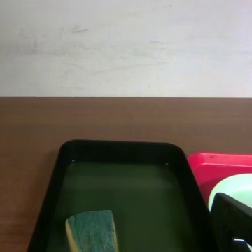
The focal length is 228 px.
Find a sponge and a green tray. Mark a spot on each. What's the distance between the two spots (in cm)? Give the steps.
Sponge: at (92, 231), depth ≈ 23.9 cm
Green tray: at (118, 146), depth ≈ 36.8 cm
Offset across the image ≈ 8.6 cm
Depth offset = 36.8 − 23.9 = 12.9 cm
Straight-line distance = √(offset across the image² + depth offset²) = √(8.6² + 12.9²) = 15.5 cm
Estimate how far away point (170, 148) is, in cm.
35.8
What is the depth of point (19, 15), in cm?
53.0
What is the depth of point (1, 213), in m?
0.29
